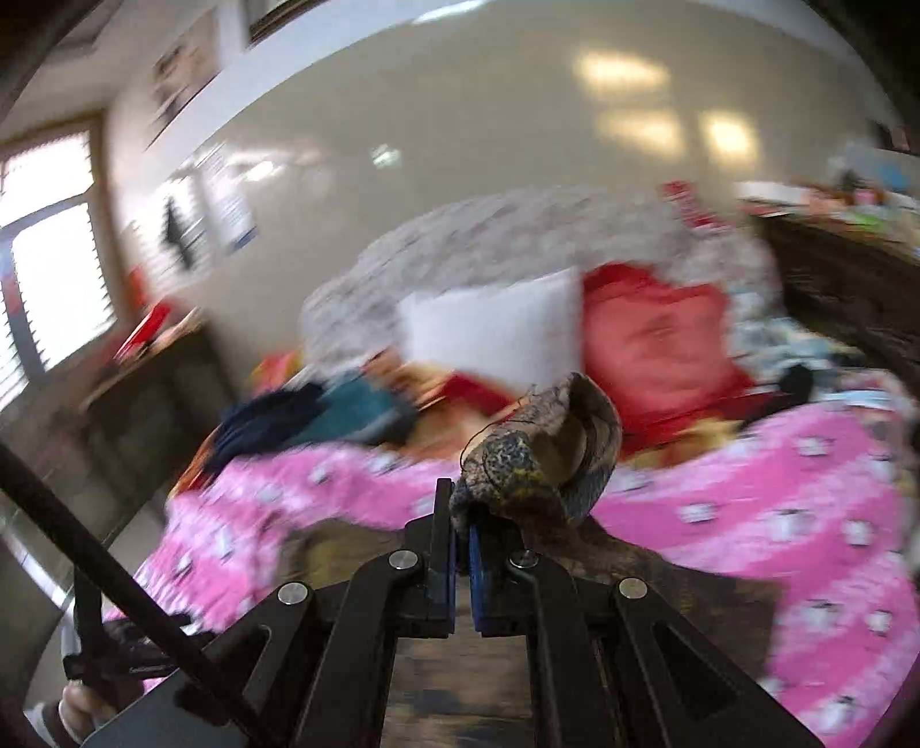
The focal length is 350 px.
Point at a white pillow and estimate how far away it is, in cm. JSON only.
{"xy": [518, 334], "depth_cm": 68.2}
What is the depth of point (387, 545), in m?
0.35
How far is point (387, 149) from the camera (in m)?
0.92
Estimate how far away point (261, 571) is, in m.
0.33
